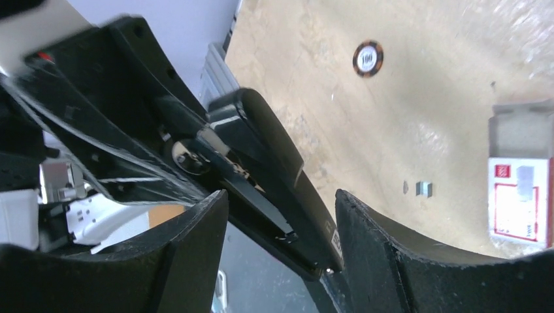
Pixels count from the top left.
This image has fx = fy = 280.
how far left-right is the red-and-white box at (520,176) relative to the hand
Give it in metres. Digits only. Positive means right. 0.183
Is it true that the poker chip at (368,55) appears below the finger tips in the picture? No
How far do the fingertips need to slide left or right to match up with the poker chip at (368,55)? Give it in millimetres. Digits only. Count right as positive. 99
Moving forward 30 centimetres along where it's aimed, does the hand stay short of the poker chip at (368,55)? No
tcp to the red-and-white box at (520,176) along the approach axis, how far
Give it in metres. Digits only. 0.054
